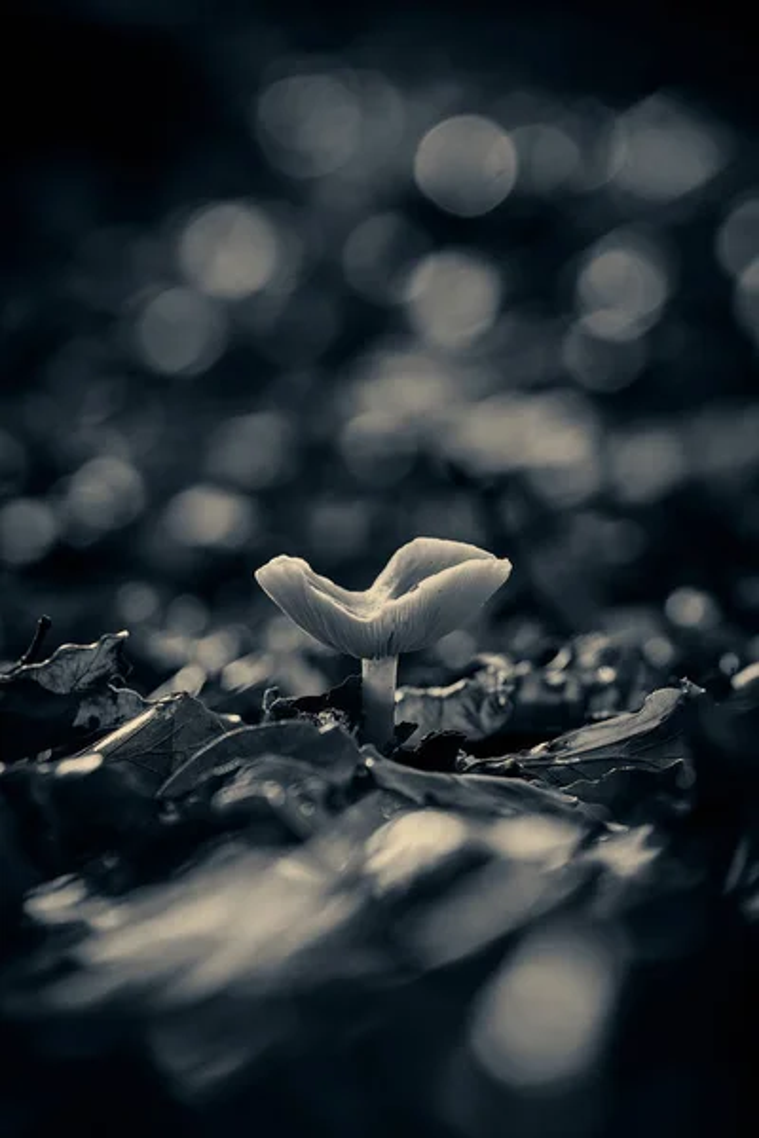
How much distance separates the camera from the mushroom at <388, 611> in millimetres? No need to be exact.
351 mm

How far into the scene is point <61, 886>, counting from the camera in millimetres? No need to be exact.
327 mm

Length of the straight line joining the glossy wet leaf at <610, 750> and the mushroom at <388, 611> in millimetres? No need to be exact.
53 mm

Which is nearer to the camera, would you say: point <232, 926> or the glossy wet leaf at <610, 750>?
Point <232, 926>

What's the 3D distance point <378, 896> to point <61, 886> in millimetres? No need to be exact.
58 mm

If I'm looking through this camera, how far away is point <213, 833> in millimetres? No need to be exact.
329 mm

